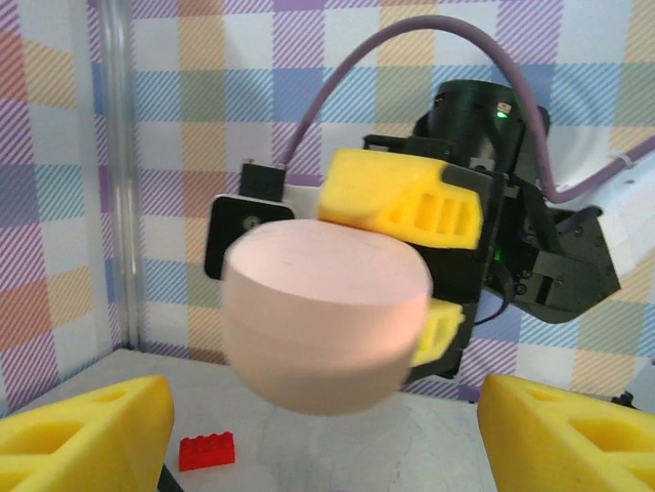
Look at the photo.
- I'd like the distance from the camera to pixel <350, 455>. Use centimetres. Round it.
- approx. 50 centimetres
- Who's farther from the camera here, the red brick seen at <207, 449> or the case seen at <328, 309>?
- the red brick
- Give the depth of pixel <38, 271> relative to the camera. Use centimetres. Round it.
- approx. 62 centimetres
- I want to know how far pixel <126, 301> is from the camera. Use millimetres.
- approx. 798 millimetres
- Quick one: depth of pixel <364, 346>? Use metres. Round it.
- approx. 0.07 metres
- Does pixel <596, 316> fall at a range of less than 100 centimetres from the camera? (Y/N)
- Y
